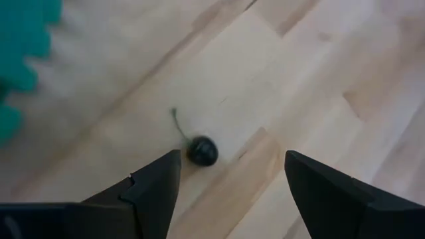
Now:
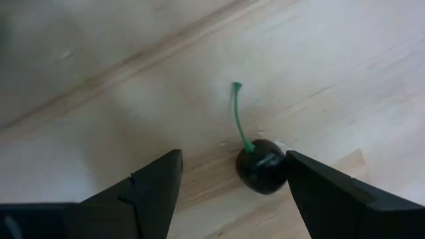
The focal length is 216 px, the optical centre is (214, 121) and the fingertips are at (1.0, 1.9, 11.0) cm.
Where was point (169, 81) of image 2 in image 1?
[132, 117]
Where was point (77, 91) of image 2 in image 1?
[76, 139]
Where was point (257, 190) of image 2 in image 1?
[201, 165]
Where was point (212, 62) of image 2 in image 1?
[155, 98]
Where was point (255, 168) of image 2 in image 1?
[196, 152]
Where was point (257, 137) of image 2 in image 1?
[196, 135]
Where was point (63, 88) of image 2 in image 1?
[66, 141]
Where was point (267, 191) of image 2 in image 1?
[209, 164]
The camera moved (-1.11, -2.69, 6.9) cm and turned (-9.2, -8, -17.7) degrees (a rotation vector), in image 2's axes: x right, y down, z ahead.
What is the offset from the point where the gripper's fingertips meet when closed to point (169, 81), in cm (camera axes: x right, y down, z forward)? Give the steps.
Match in image 1: (132, 117)
Lens distortion: small
With the camera's turn undone = (132, 117) rotated by (9.2, 8, 17.7) degrees = (173, 63)
Shift in y = 63 - 81 = -18 px
Pixels from centre = 63 - 121 = -58 px
Depth = (focal length * move down - pixels from centre * move ahead) / shift = (216 * (-2.69) - (-58) * 6.9) / (-18) = (-581.04 - (-400.2)) / (-18) = -180.84 / (-18) = 10.0 cm
Right of the camera = (x - centre x) * depth / focal length = (169 - 214) * 10.0 / 216 = -2.1 cm
Down from the camera = (y - centre y) * depth / focal length = (81 - 121) * 10.0 / 216 = -1.9 cm
Offset = (right, down, depth) - fingertips = (-2.1, -1.9, 10.0) - (1.0, 1.9, 11.0) = (-3.1, -3.8, -1.0) cm
Between the fingers? no
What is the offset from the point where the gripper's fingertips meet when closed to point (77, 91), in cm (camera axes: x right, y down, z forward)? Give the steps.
Match in image 1: (76, 139)
Lens distortion: small
With the camera's turn undone = (76, 139) rotated by (9.2, 8, 17.7) degrees = (119, 69)
Shift in x = 119 - 77 = 42 px
Pixels from centre = 119 - 214 = -95 px
Depth = (focal length * move right - pixels from centre * move ahead) / shift = (216 * (-1.11) - (-95) * 6.9) / 42 = (-239.76 - (-655.5)) / 42 = 415.74 / 42 = 9.9 cm
Right of the camera = (x - centre x) * depth / focal length = (77 - 214) * 9.9 / 216 = -6.3 cm
Down from the camera = (y - centre y) * depth / focal length = (91 - 121) * 9.9 / 216 = -1.4 cm
Offset = (right, down, depth) - fingertips = (-6.3, -1.4, 9.9) - (1.0, 1.9, 11.0) = (-7.3, -3.3, -1.1) cm
Between the fingers? no
